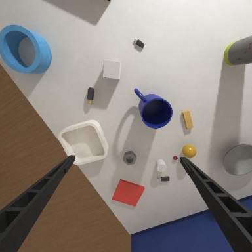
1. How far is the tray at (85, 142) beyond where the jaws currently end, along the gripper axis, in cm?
29.8 centimetres
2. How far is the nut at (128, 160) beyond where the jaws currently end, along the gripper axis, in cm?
29.2 centimetres
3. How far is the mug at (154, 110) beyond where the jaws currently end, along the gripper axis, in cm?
29.2 centimetres
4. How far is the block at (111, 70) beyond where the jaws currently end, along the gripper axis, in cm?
25.5 centimetres
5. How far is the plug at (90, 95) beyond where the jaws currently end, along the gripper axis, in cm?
28.0 centimetres
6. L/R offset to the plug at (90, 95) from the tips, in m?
0.102 metres to the left
